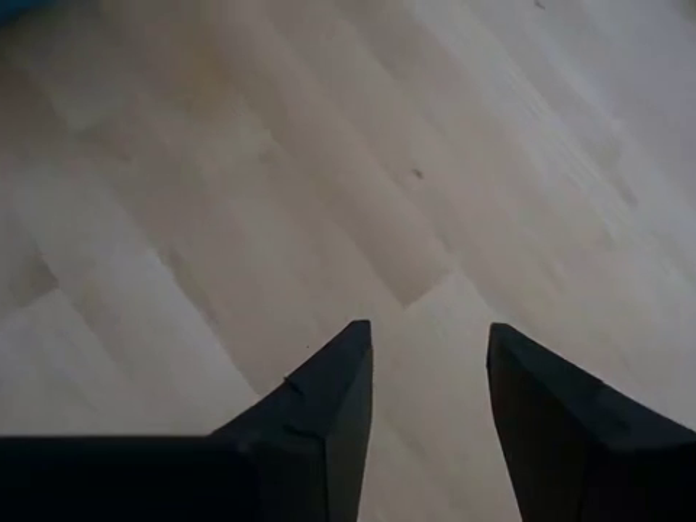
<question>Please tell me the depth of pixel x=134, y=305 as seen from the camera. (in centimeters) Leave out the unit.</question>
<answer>24</answer>
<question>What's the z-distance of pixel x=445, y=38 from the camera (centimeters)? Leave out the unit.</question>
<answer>31</answer>
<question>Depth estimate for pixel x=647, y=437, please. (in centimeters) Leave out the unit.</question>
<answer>5</answer>
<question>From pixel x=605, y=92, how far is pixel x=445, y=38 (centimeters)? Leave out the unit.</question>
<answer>12</answer>
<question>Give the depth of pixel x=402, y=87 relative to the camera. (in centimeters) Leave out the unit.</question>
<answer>30</answer>
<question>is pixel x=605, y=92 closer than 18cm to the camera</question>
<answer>no</answer>
